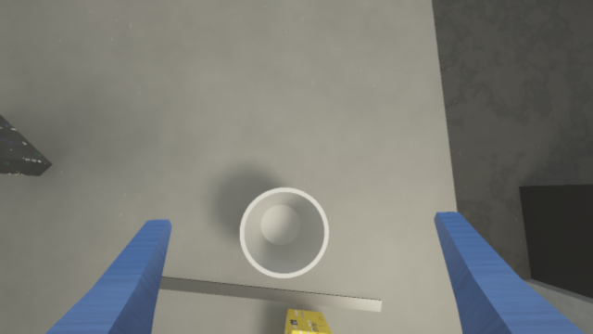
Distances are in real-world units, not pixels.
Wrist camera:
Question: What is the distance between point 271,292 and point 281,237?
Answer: 6.6 cm

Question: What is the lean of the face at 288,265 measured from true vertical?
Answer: 7°

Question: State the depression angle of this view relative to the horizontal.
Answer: 83°

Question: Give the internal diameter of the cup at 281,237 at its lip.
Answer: 8.0 cm

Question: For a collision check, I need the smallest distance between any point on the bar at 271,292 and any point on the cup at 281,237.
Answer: 4.6 cm

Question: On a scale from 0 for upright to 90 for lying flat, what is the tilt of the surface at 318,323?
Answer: 0°

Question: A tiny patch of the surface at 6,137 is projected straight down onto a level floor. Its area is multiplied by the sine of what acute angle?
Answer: 0°

